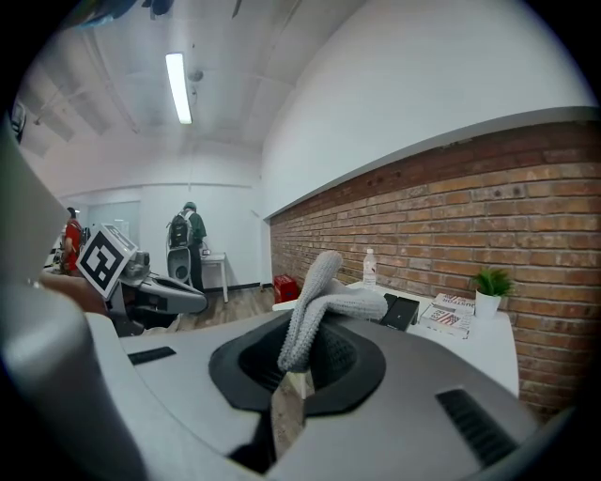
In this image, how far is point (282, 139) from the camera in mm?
1770

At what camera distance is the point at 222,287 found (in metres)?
2.498

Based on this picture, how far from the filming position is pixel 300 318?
0.082 m

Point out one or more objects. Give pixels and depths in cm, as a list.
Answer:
- cloth (321, 302): 8.4 cm

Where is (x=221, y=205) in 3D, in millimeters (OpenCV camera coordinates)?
(-1618, -676, 2563)

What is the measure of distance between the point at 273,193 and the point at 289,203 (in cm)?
67.3

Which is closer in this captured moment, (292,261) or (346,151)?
(346,151)

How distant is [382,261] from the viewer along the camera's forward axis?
2.484ft

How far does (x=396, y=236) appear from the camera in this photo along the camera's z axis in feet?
2.228

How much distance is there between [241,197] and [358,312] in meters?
3.077

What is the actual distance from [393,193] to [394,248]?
303mm

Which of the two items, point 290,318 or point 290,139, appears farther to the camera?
point 290,139

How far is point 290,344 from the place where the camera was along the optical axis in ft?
0.252

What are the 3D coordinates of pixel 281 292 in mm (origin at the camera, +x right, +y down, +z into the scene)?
(-244, 617, 1569)

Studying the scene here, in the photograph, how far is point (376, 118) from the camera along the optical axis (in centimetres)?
56.2

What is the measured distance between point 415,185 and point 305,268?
4.207 ft

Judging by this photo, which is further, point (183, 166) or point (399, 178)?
point (183, 166)

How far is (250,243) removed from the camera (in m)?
2.812
